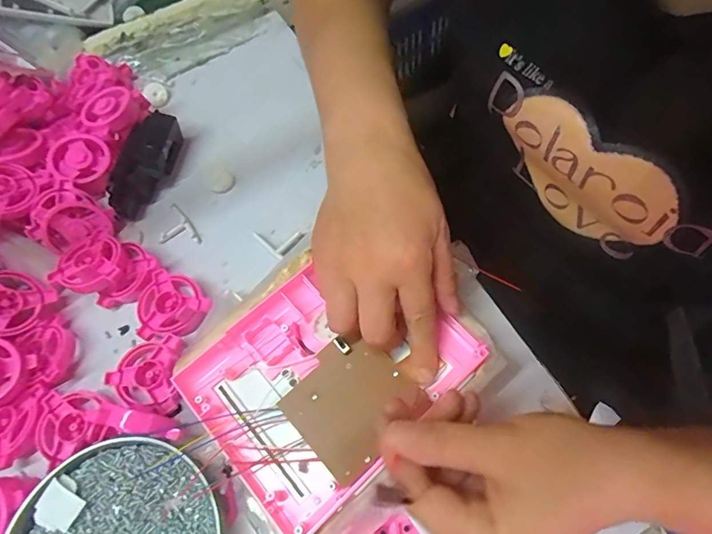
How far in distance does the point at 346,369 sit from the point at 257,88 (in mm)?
315

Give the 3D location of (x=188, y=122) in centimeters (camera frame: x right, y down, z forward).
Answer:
(-16.0, -14.0, 45.3)

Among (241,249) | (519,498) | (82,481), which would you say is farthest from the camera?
(241,249)

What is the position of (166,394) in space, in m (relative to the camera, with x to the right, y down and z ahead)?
(-0.134, 0.091, 0.338)

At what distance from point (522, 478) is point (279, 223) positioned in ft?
0.912

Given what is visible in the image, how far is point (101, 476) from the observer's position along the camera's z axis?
309 millimetres

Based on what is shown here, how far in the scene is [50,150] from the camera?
16.54 inches

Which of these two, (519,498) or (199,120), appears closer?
(519,498)

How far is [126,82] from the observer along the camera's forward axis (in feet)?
1.547

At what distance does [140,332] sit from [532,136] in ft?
1.008

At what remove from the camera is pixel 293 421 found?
28.9cm

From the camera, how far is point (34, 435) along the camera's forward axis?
33.1cm

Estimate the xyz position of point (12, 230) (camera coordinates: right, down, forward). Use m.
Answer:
(-0.273, -0.030, 0.389)

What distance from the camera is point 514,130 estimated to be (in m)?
0.247

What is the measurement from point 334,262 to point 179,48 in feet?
1.153

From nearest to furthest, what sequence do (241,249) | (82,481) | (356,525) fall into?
(356,525) < (82,481) < (241,249)

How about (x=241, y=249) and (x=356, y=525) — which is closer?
(x=356, y=525)

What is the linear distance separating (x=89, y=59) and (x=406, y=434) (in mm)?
451

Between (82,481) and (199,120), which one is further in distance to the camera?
(199,120)

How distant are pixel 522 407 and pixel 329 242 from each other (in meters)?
0.177

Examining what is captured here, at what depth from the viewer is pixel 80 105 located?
17.65 inches

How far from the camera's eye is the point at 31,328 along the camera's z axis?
0.368 m

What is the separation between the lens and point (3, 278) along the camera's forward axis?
1.202ft
